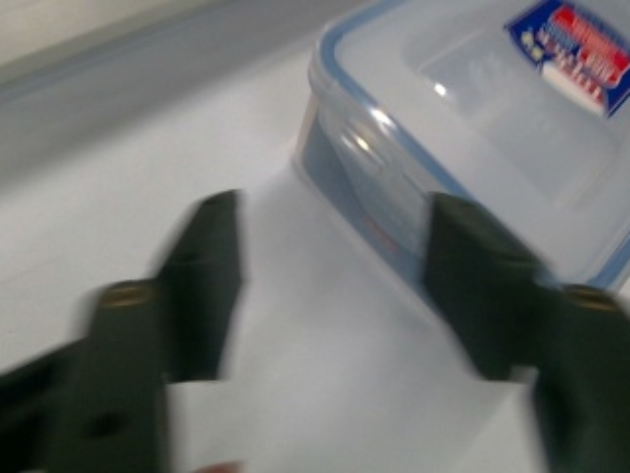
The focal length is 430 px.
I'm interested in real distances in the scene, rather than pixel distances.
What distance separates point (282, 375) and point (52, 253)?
3.86 inches

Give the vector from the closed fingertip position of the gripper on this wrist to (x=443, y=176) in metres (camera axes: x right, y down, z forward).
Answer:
(0.036, -0.013, 0.020)

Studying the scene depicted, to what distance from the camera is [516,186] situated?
0.445 ft

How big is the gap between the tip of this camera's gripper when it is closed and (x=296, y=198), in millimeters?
87

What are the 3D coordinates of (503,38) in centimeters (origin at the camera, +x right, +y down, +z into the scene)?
(7.0, -7.3, 15.9)

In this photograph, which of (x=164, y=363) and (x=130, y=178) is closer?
(x=164, y=363)

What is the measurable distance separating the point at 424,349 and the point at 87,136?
0.554 ft

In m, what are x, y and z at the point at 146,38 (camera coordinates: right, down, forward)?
(-0.084, -0.098, 0.210)

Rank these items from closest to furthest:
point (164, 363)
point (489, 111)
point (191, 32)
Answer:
1. point (164, 363)
2. point (489, 111)
3. point (191, 32)

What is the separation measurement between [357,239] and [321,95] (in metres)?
0.073

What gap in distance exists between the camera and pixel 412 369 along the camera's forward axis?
0.173m

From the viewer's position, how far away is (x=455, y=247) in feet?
0.307

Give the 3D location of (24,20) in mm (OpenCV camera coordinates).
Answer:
(-125, -93, 180)

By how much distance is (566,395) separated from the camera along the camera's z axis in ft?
0.203

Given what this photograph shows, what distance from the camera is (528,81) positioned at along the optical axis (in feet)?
0.504

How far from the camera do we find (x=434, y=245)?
0.102m

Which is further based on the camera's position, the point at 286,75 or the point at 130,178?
the point at 286,75

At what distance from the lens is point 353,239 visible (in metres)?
0.191

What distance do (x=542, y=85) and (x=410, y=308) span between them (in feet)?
0.324

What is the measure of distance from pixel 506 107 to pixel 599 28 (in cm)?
7.0

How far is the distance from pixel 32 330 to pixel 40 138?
8.1cm

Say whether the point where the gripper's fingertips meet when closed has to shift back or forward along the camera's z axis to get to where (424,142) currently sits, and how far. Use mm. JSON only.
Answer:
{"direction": "forward", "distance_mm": 25}

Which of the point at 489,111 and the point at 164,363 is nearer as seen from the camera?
the point at 164,363

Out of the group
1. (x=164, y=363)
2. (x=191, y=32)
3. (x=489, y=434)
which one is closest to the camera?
(x=164, y=363)

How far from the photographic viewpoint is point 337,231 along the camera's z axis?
0.628ft

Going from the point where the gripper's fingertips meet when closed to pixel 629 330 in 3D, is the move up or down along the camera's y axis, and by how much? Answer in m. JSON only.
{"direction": "down", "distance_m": 0.019}

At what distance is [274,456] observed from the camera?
148 millimetres
